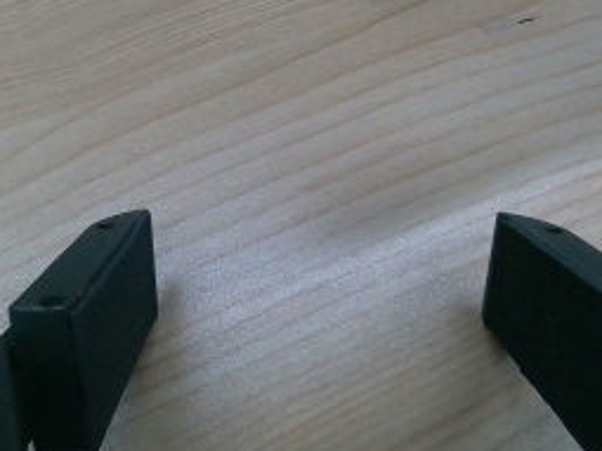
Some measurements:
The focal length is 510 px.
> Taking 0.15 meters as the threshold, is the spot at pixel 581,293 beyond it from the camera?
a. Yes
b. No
b.
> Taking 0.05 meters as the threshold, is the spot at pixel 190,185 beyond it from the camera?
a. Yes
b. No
a.
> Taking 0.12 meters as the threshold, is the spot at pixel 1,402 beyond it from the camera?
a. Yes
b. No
b.
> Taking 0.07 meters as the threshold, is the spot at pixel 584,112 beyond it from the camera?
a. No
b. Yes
b.
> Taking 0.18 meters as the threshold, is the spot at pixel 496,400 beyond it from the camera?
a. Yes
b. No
b.
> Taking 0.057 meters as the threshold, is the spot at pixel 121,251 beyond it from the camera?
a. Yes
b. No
a.
